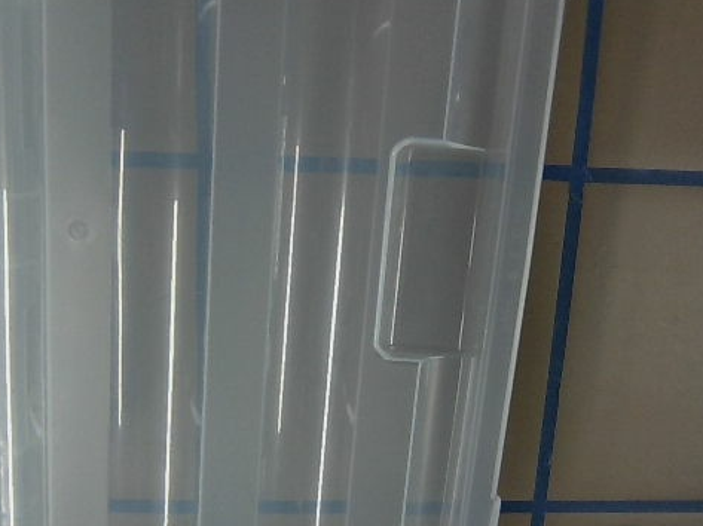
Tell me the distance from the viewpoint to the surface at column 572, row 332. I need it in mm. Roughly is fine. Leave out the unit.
478
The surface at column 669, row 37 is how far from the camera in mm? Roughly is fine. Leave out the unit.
450
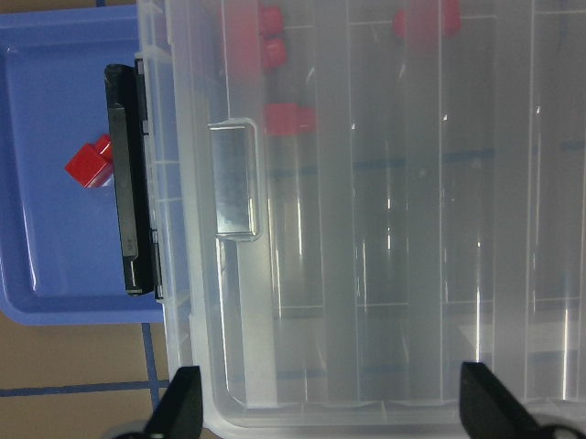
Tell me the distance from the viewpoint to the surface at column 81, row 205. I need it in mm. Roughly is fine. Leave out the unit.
475
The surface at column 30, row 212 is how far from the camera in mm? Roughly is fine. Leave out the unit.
478
